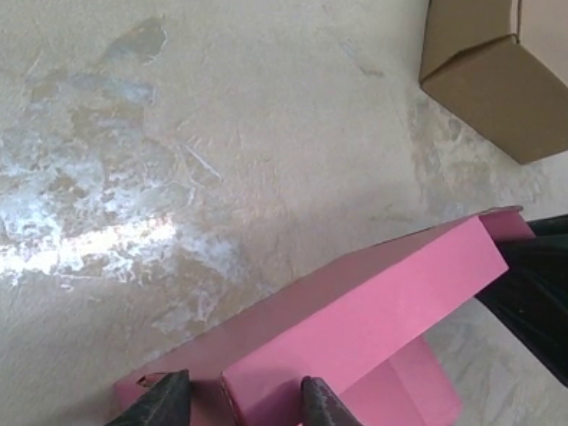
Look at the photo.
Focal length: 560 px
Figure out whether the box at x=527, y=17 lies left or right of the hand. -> Right
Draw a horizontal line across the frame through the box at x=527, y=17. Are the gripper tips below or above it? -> Below
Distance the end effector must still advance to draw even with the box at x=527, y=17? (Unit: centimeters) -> Approximately 21.0 centimeters
